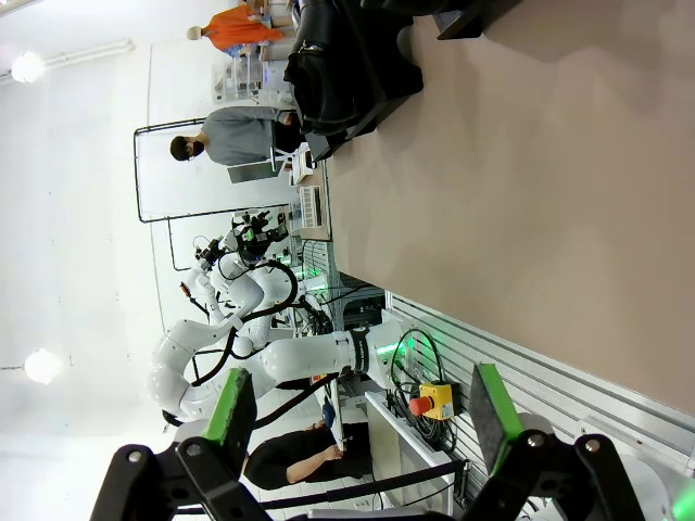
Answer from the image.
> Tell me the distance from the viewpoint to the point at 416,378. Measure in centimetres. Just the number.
100.1
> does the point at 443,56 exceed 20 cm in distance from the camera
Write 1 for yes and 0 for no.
1
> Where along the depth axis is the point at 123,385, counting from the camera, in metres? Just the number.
4.503
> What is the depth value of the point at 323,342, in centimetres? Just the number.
103.1
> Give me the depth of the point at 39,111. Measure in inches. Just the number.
161.2
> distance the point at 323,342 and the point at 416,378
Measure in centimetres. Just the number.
26.5
